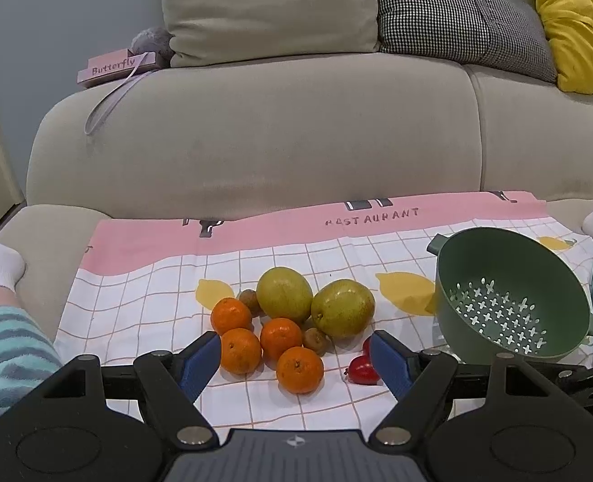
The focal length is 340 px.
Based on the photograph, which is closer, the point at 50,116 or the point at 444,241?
the point at 444,241

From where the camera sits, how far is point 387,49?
1.988 ft

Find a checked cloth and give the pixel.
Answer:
(148, 289)

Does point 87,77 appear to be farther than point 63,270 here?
Yes

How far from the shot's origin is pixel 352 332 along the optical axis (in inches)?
13.04

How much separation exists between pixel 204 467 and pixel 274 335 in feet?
0.915

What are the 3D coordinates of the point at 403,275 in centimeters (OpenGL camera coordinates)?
(14.0, -4.5, -42.6)

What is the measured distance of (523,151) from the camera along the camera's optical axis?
0.609 metres

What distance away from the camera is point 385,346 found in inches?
4.70

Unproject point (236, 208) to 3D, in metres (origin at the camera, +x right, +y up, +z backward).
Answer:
(-0.107, 0.058, -0.597)

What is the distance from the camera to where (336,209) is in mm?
576

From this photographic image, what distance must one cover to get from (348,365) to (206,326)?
170mm

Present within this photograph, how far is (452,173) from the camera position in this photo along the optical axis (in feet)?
2.016

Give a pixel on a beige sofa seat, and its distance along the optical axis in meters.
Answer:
(257,135), 0.568 meters

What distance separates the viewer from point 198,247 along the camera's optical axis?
1.617 feet

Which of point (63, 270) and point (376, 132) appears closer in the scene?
point (63, 270)

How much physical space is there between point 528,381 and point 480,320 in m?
0.331

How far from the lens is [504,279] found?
15.13 inches

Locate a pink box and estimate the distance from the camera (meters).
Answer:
[117,70], 0.564 meters

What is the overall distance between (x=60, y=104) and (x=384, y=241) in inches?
27.86
